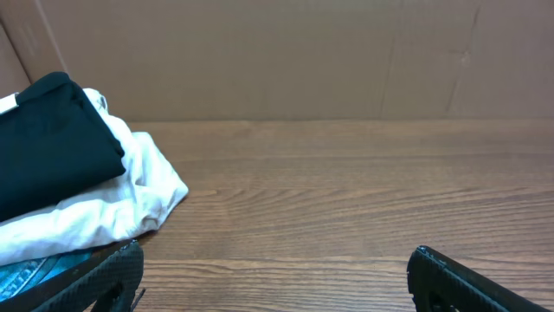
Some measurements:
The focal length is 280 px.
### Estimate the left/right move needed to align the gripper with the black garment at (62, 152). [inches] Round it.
8 inches to the left

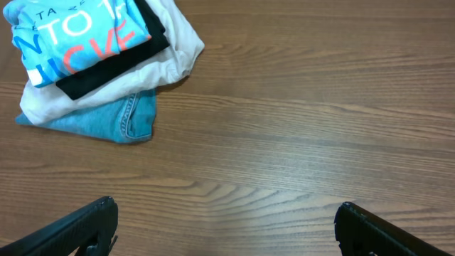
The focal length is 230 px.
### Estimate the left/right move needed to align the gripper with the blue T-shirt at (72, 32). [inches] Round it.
8 inches to the left

